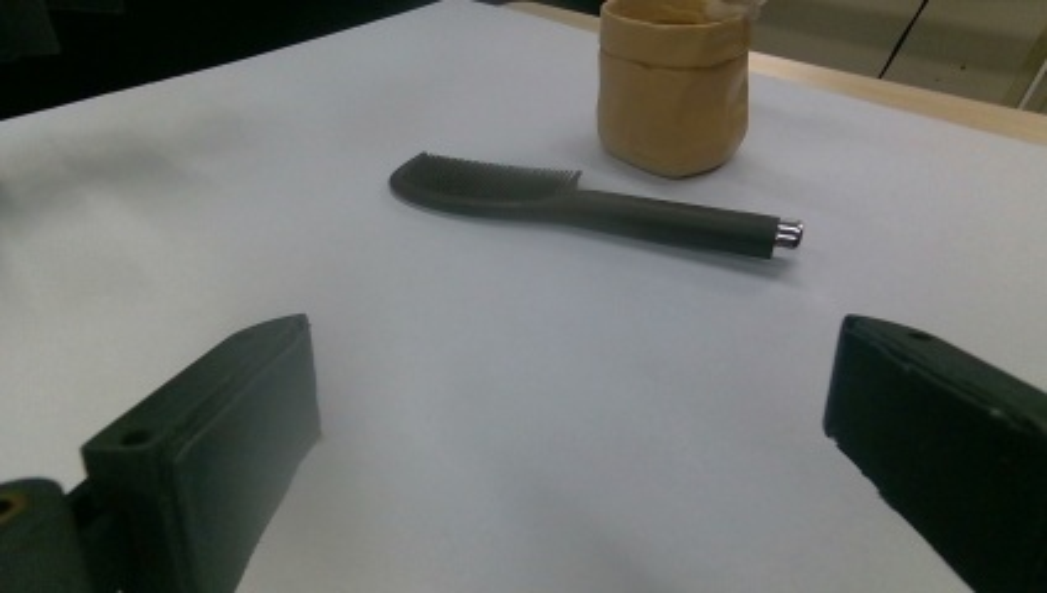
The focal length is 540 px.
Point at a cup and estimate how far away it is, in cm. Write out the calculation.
Position in the image: (675, 82)
Edges: (598, 88), (746, 88)
Size in the image = 746 - 598 = 148 px
Physical size: about 7.7 cm
Depth = focal length * physical size / size in the image = 540 * 7.7 / 148 = 28.1 cm
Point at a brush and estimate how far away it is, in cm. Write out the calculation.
Position in the image: (581, 208)
Edges: (394, 175), (802, 234)
Size in the image = sqrt((802 - 394)^2 + (234 - 175)^2) = 412 px
Physical size: about 21.4 cm
Depth = focal length * physical size / size in the image = 540 * 21.4 / 412 = 28.0 cm
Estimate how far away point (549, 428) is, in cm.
18.3
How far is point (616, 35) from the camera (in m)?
0.271
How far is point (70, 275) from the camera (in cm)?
26.4
